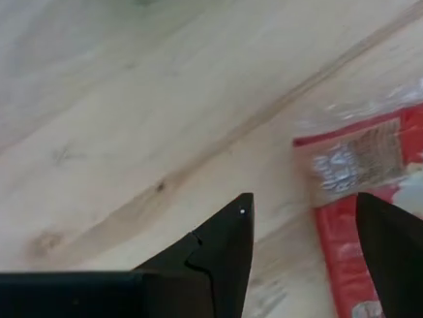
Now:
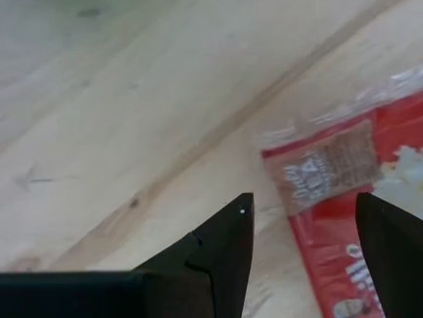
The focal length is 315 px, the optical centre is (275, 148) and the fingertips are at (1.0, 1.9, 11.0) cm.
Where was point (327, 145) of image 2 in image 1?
[356, 139]
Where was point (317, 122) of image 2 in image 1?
[349, 116]
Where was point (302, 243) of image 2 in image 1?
[325, 238]
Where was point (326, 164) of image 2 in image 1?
[354, 158]
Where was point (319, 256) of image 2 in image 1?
[341, 253]
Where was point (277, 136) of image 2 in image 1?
[310, 125]
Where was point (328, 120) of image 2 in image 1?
[359, 115]
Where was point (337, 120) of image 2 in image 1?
[368, 116]
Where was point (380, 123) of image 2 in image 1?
[408, 123]
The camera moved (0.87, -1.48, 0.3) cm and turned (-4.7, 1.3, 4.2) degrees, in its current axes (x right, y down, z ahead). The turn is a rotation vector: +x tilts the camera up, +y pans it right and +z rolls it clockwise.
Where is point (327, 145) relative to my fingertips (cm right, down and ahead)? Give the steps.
Match in image 1: (356, 139)
Lens distortion: small
With the camera's turn undone = (356, 139) rotated by (4.7, -1.3, -4.2) degrees = (347, 107)
Shift in y = 107 - 145 = -38 px
Pixels from centre = 107 - 148 = -41 px
Depth = (focal length * move down - pixels from centre * move ahead) / shift = (315 * (-1.48) - (-41) * 0.3) / (-38) = (-466.2 - (-12.3)) / (-38) = -453.9 / (-38) = 11.9 cm
Right of the camera = (x - centre x) * depth / focal length = (327 - 275) * 11.9 / 315 = 2.0 cm
Down from the camera = (y - centre y) * depth / focal length = (145 - 148) * 11.9 / 315 = -0.1 cm
From the fingertips = (right, down, depth) - fingertips = (2.0, -0.1, 11.9) - (1.0, 1.9, 11.0) = (1.0, -2.0, 0.9) cm
Between the fingers? no
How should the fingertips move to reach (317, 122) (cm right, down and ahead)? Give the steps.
Match in image 1: (349, 116)
Lens distortion: small
With the camera's turn undone = (349, 116) rotated by (4.7, -1.3, -4.2) degrees = (339, 85)
Shift in y = 85 - 122 = -37 px
Pixels from centre = 85 - 148 = -63 px
Depth = (focal length * move down - pixels from centre * move ahead) / shift = (315 * (-1.48) - (-63) * 0.3) / (-37) = (-466.2 - (-18.9)) / (-37) = -447.3 / (-37) = 12.1 cm
Right of the camera = (x - centre x) * depth / focal length = (317 - 275) * 12.1 / 315 = 1.6 cm
Down from the camera = (y - centre y) * depth / focal length = (122 - 148) * 12.1 / 315 = -1.0 cm
From the fingertips = (right, down, depth) - fingertips = (1.6, -1.0, 12.1) - (1.0, 1.9, 11.0) = (0.6, -2.9, 1.1) cm
Between the fingers? no
